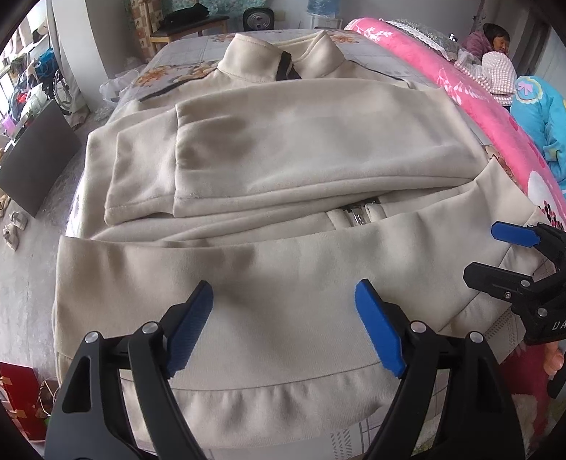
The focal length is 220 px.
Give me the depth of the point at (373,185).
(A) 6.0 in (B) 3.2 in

A

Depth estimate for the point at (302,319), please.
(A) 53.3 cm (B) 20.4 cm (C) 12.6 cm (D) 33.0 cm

C

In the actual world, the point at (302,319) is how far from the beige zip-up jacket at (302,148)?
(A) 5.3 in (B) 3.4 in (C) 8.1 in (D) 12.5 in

A

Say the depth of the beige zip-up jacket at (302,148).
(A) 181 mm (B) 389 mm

A

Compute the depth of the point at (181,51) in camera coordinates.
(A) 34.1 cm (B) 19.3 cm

A

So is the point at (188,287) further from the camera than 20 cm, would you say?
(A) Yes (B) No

B

